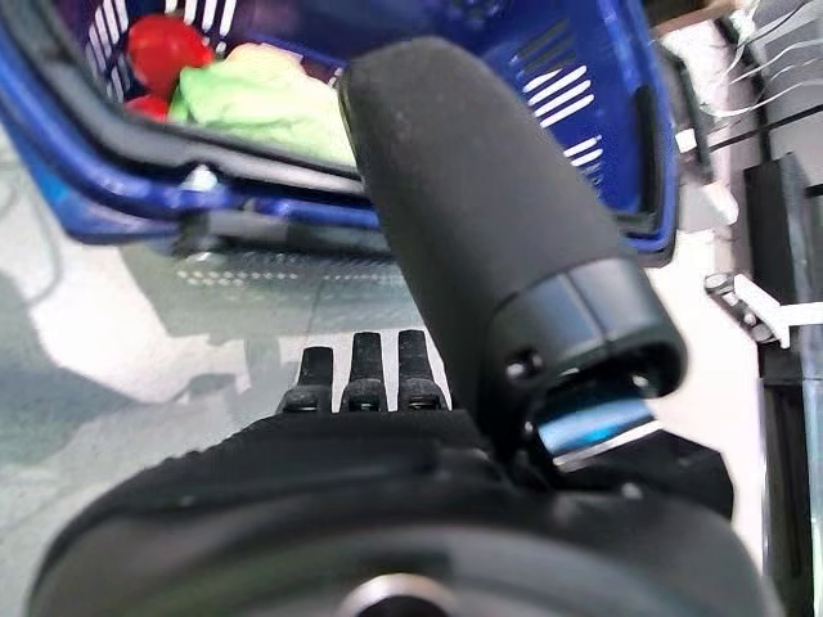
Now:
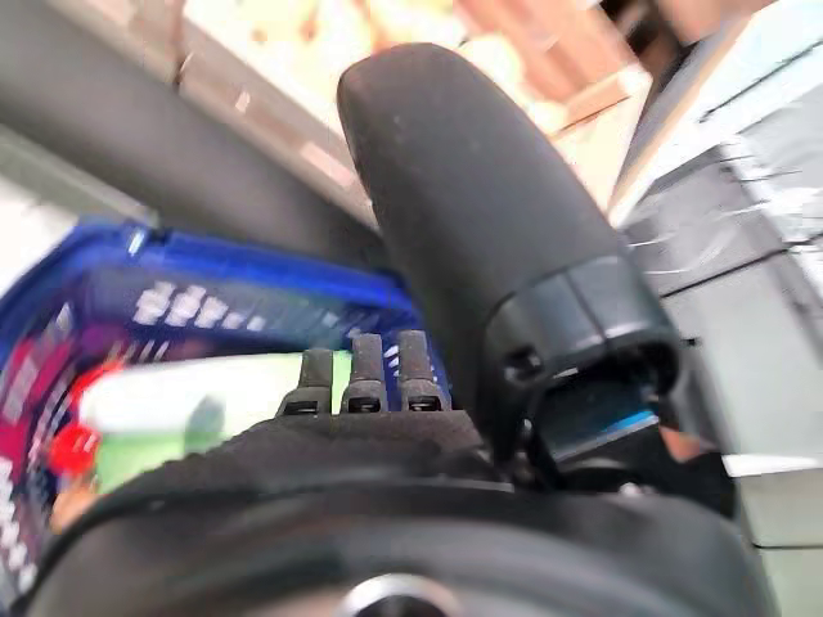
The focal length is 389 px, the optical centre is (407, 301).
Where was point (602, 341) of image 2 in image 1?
on the gripper
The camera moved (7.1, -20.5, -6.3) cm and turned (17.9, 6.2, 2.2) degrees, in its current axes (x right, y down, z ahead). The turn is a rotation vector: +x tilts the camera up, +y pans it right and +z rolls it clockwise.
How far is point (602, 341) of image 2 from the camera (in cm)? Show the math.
Match in image 1: it moves with the camera, so can't triangulate
Estimated depth ~ 5.2 cm
